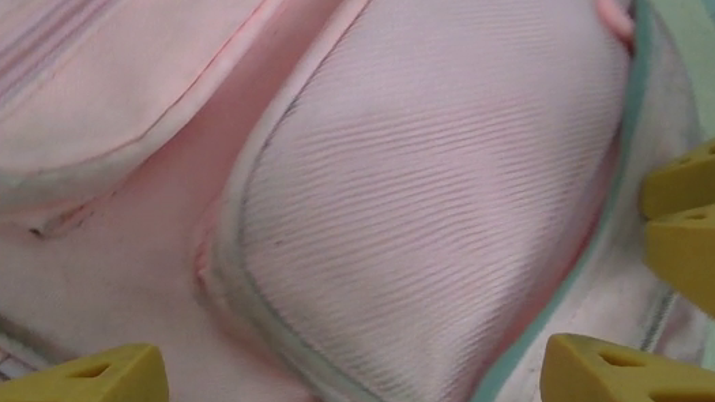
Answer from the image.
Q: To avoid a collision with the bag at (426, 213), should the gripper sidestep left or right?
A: left
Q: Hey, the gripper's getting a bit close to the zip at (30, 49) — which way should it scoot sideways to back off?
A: right
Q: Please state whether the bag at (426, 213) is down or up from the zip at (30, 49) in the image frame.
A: down
